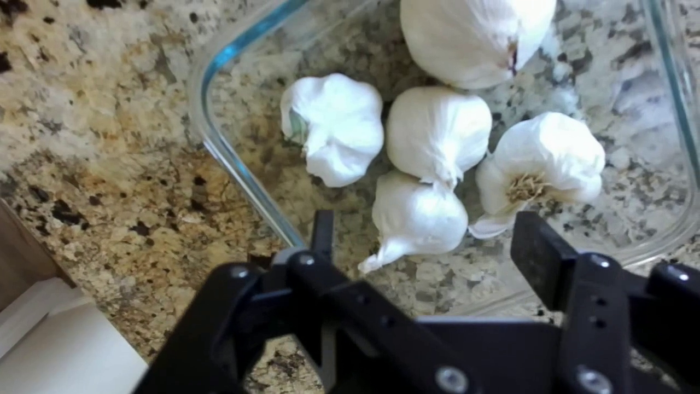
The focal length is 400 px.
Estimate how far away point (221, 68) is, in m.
0.209
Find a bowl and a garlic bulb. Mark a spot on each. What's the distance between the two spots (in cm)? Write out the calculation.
Bowl: pixel (606, 74), depth ~ 19.5 cm
Garlic bulb: pixel (331, 105), depth ~ 17.3 cm
Gap across the image ~ 13.4 cm
Depth gap = 19.5 - 17.3 = 2.2 cm
Distance = sqrt(gap across the image**2 + depth gap**2) = sqrt(13.4**2 + 2.2**2) = 13.6 cm
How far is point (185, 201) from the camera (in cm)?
25.0
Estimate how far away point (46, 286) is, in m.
1.507
